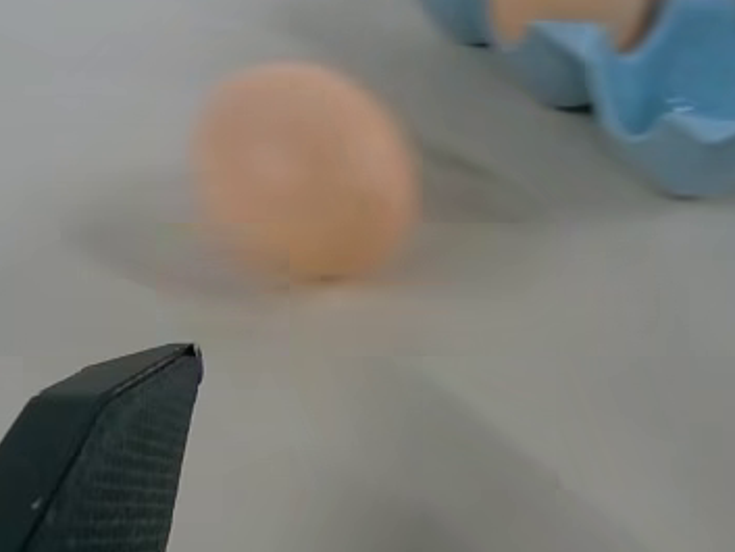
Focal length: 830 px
how far apart the surface at (300, 180) and the surface at (650, 76)
(Unit: inches) Number only.
=> 4.0
Of the surface at (473, 188) and the surface at (336, 471), which has the smaller depth?
=> surface at (336, 471)
What is the true 3D distance from the surface at (698, 3) to the surface at (477, 230), in inches? Number only.
=> 3.3
In this picture, how far from the camera is the surface at (698, 3), in inches? Number only.
=> 8.1
Guess how far the surface at (40, 482) is from the lens. (Unit: inches) Number only.
=> 2.6
Depth to the surface at (300, 180), please. (Unit: inches) Number only.
=> 6.4
